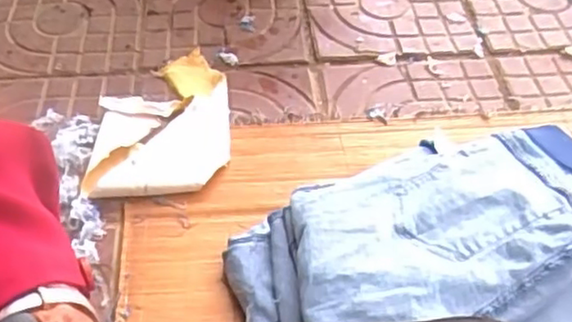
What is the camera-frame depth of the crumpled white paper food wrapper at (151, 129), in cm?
103.6
